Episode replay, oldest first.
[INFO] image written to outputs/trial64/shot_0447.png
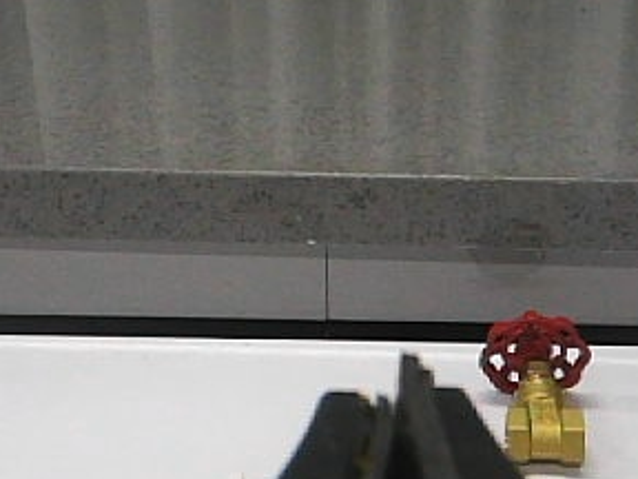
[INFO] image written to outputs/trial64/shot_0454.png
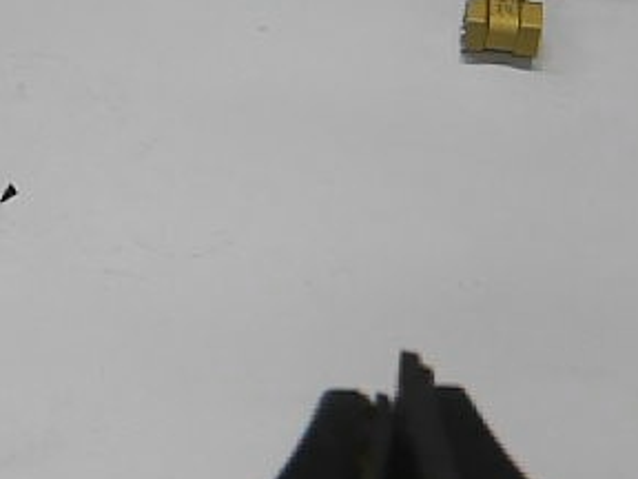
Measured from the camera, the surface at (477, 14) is 0.467 meters away.
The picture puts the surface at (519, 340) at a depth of 0.385 meters.
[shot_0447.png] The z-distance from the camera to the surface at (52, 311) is 0.615 meters.
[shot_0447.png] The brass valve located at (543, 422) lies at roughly 0.473 meters from the camera.
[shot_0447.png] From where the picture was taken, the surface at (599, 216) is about 0.554 meters away.
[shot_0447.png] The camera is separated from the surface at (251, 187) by 0.566 meters.
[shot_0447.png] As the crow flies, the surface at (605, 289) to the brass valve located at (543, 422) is 0.130 meters.
